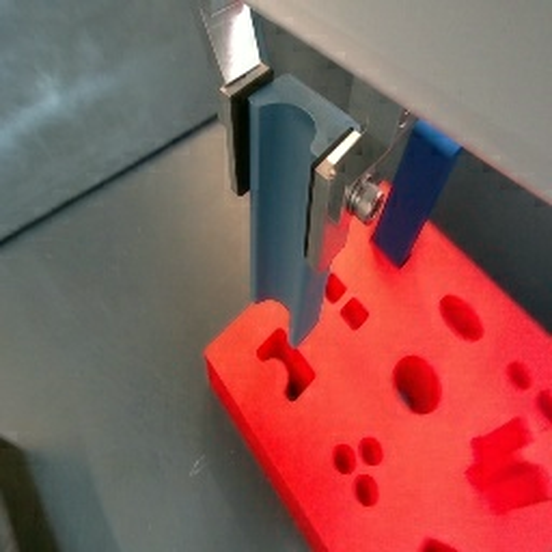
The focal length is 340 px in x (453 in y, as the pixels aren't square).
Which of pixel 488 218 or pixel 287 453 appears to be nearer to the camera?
pixel 287 453

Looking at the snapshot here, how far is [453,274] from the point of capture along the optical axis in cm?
30.8

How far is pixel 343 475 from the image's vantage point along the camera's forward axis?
228mm

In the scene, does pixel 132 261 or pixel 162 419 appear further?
pixel 132 261

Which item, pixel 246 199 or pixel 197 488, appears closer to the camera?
pixel 197 488

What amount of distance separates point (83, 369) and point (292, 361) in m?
0.186

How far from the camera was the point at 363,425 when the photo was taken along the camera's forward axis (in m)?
0.243

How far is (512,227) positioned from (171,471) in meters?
0.358

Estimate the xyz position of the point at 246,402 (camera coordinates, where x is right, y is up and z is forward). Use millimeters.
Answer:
(-17, -69, 245)

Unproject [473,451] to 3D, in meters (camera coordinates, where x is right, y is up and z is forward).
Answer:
(0.147, -0.095, 0.241)

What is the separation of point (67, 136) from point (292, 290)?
1.068 ft

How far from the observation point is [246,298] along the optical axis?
340 millimetres

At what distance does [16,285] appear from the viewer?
0.327 m

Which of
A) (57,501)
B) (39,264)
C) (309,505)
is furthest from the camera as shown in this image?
(39,264)

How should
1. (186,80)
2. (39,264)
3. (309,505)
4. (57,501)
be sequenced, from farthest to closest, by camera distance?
1. (186,80)
2. (39,264)
3. (57,501)
4. (309,505)

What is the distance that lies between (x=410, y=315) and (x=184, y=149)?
30.4 centimetres

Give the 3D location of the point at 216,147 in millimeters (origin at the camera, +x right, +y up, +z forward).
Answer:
(-68, 123, 431)

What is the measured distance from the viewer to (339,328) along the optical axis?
0.276m

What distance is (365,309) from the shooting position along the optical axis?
0.938 ft

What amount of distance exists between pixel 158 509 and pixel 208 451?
0.048 meters

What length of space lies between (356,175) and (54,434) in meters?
0.289

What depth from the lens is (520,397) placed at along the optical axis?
0.261m

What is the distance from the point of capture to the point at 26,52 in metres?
0.346
